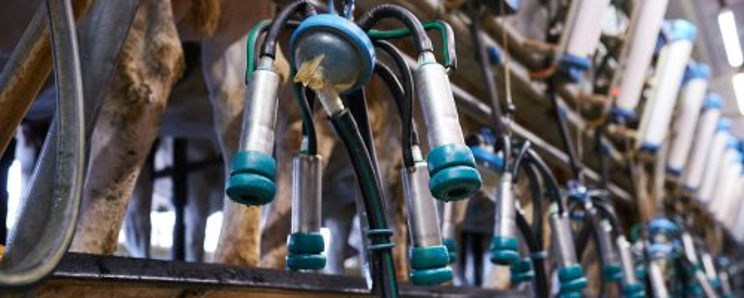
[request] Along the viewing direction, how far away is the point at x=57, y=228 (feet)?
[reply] Around 4.2 feet
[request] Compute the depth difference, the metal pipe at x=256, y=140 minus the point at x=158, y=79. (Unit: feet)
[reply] Around -1.5 feet
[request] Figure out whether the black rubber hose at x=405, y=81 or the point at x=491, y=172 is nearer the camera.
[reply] The black rubber hose at x=405, y=81
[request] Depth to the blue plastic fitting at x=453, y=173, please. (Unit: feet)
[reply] Around 4.4 feet
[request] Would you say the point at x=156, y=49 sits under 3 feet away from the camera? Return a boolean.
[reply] False
